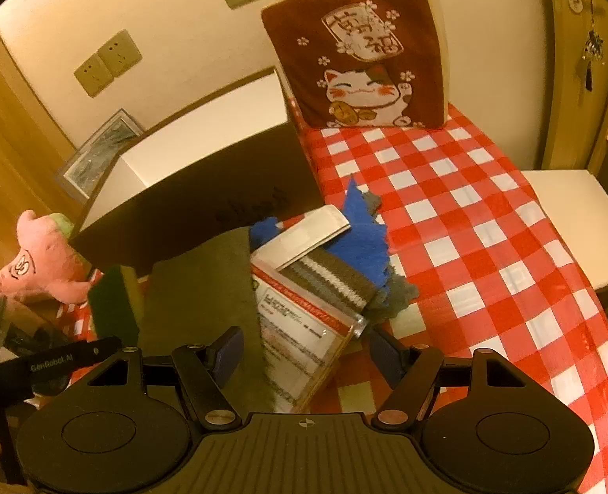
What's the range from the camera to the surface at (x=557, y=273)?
18.7 cm
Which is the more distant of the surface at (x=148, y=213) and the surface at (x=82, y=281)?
the surface at (x=82, y=281)
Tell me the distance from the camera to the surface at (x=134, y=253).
34.9 cm
